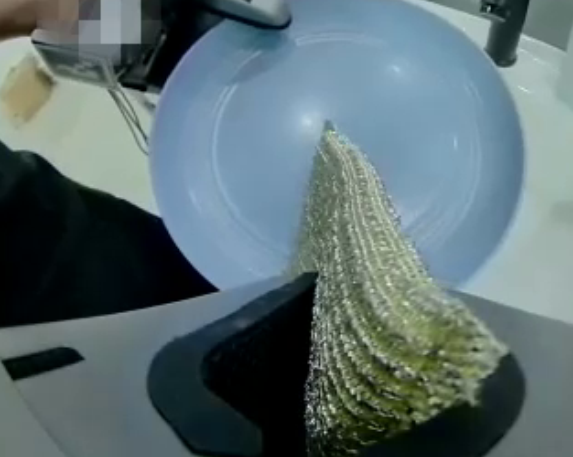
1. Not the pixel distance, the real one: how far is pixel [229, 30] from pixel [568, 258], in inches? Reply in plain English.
Roughly 13.7 inches in a straight line.
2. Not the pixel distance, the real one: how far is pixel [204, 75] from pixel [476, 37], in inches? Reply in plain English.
Roughly 14.1 inches in a straight line.
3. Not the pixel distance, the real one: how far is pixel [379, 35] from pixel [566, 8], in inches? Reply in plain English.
Roughly 62.0 inches in a straight line.
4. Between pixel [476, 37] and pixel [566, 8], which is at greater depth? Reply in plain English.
Pixel [566, 8], it's more distant.
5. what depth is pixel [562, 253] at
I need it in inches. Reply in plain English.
Estimated at 7.0 inches.
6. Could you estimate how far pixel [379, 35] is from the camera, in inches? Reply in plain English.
Somewhere near 7.3 inches.
